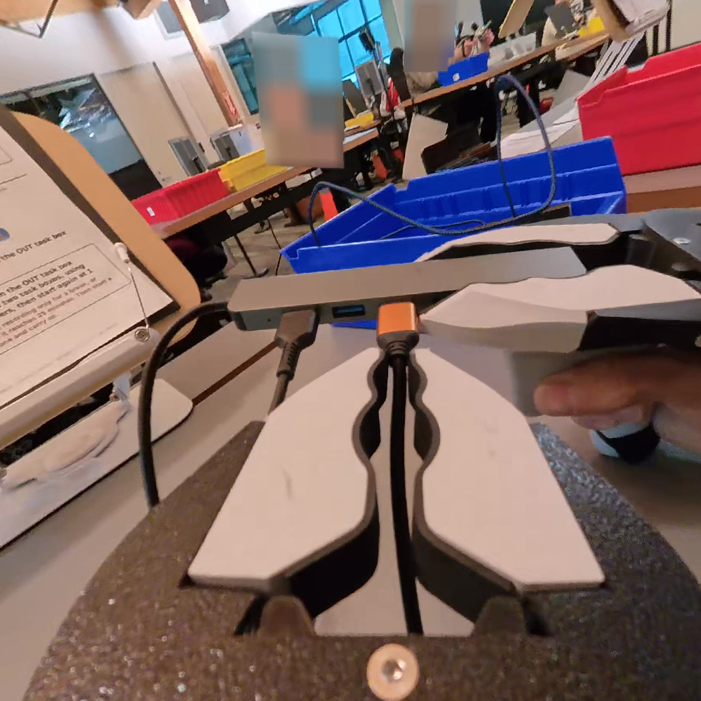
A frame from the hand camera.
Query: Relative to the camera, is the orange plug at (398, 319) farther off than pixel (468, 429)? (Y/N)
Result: Y
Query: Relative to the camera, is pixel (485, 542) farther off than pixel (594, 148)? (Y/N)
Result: N
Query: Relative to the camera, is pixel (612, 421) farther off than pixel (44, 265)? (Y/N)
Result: N
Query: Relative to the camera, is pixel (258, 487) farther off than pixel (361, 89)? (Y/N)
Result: N
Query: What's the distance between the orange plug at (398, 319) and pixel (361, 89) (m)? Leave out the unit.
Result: 5.491
